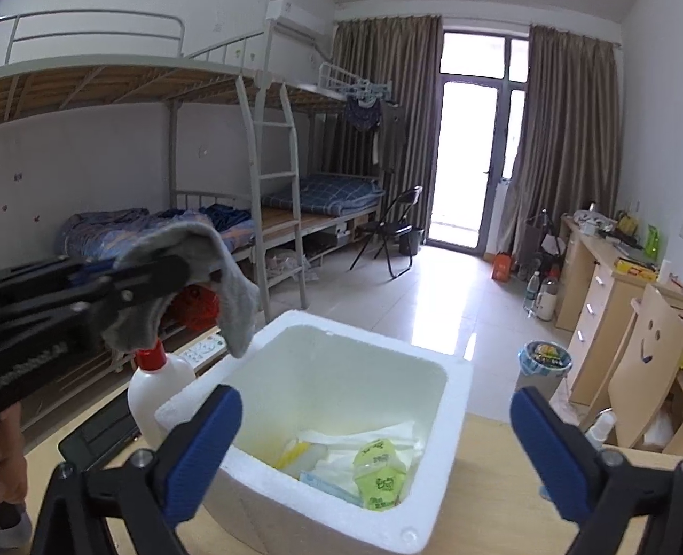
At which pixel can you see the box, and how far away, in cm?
(322, 534), 13.1 cm

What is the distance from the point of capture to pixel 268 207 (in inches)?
114.91

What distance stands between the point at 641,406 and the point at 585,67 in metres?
3.39

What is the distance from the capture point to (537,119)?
2570 mm

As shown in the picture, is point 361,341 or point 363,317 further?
point 363,317

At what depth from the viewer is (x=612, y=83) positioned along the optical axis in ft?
6.52

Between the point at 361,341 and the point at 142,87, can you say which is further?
the point at 142,87

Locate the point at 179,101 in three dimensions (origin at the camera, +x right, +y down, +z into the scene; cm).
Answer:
(-129.9, -137.7, 206.3)

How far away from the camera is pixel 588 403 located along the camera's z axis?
4.106ft

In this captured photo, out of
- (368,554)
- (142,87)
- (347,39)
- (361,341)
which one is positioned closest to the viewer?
(368,554)

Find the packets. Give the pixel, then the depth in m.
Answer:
(381, 473), 0.225 m

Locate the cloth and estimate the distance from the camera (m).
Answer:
(215, 262), 0.155 m

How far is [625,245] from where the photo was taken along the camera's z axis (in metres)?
1.63

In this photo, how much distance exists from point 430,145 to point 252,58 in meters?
2.06

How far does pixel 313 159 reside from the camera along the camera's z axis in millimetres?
3832

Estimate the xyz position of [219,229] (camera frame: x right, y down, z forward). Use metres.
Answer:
(-0.682, -0.266, 1.721)

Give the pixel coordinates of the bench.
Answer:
(509, 545)

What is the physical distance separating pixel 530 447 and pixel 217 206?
2.05 m

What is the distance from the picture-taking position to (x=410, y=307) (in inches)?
90.13

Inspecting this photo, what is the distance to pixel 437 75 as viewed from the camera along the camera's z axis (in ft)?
9.75

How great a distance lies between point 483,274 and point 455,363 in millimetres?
3018
